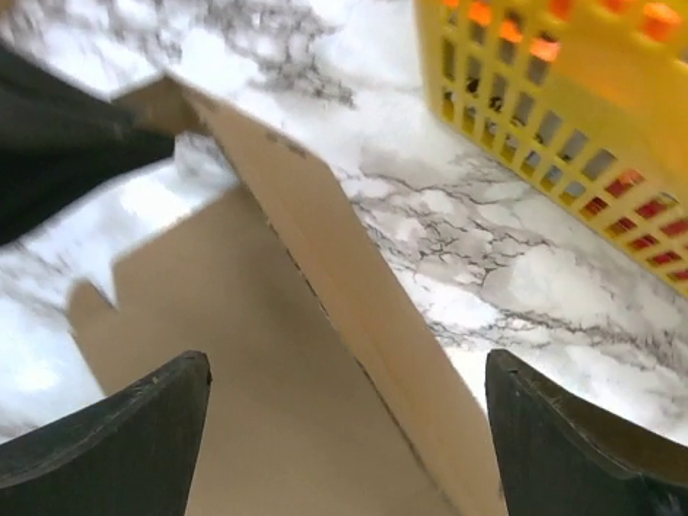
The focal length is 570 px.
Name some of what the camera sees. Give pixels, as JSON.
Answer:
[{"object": "raised wall", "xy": [335, 286]}]

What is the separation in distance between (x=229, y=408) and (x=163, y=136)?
17.7cm

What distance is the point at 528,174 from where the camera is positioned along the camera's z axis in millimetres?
338

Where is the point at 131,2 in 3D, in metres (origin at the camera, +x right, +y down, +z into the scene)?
(-0.144, -0.174, 0.403)

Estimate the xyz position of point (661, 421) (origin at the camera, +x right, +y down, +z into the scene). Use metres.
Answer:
(0.189, 0.098, 0.327)

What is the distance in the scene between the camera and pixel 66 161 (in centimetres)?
20.1

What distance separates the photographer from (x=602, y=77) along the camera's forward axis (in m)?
0.206

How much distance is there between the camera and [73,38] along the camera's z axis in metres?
0.400

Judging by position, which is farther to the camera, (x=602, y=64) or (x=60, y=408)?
(x=60, y=408)

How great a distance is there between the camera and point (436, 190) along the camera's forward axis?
0.363 metres

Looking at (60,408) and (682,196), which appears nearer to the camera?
(682,196)

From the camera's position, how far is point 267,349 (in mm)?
347

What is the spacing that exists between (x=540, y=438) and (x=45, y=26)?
1.410 feet

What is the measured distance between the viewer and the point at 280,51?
389 mm

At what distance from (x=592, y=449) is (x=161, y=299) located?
1.038 ft

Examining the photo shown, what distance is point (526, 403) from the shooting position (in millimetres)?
107

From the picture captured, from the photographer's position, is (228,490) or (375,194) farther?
(375,194)

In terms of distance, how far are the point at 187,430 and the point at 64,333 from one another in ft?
0.878
